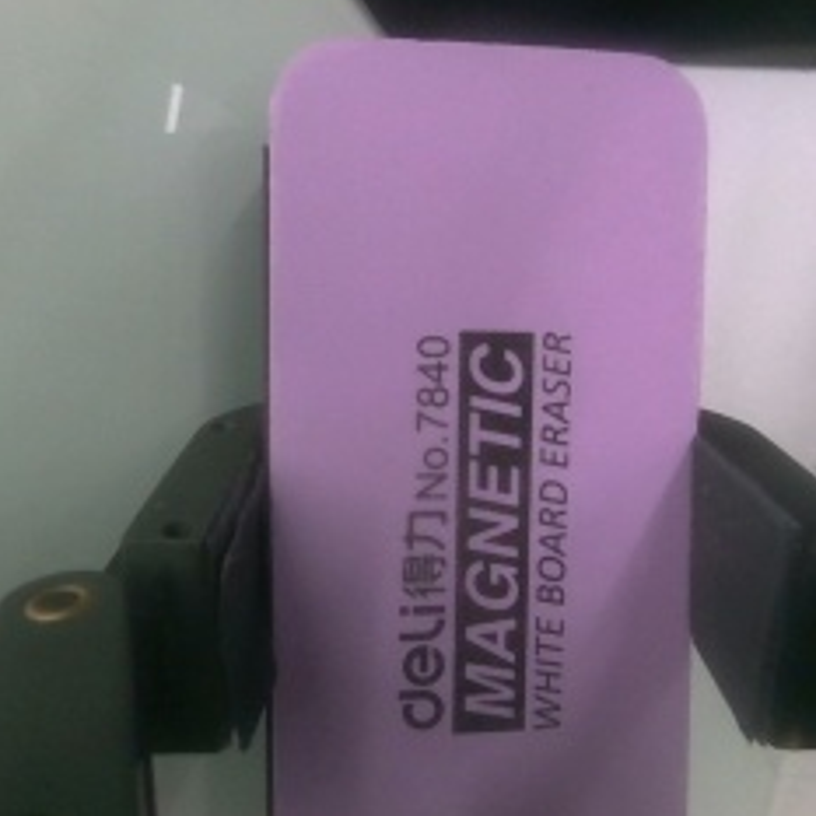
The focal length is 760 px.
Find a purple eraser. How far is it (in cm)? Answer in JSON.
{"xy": [492, 169], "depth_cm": 8.5}
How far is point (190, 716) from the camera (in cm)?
7.3
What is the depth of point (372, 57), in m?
0.08
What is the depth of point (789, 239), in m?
0.35
